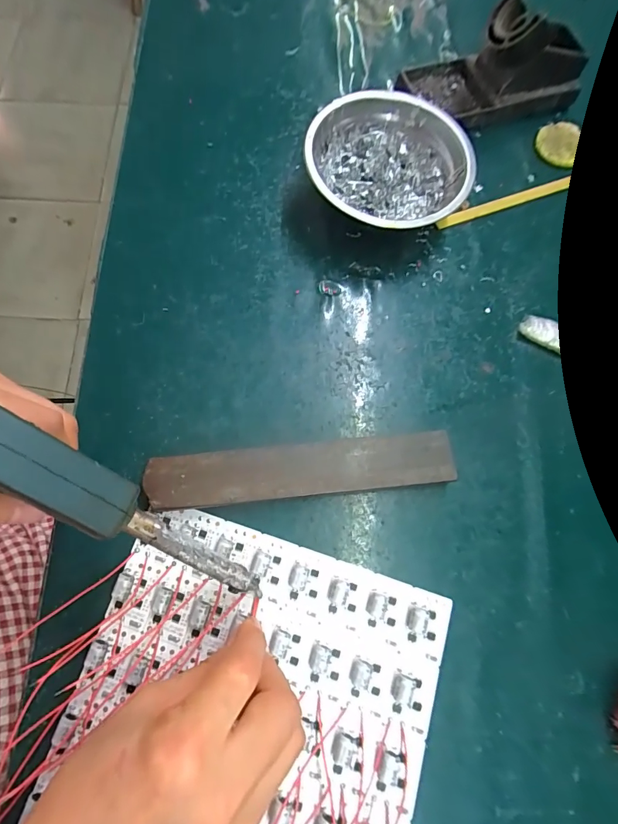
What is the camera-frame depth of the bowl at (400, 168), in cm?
31.7
